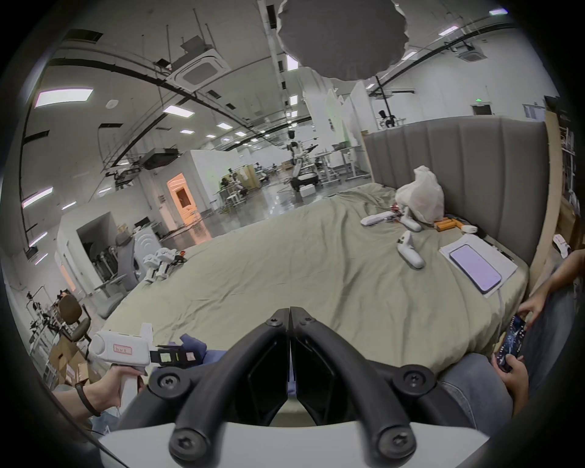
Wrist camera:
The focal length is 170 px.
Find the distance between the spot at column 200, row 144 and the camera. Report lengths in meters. 6.11
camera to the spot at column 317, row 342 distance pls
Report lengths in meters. 0.07
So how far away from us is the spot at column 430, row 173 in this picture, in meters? 0.44
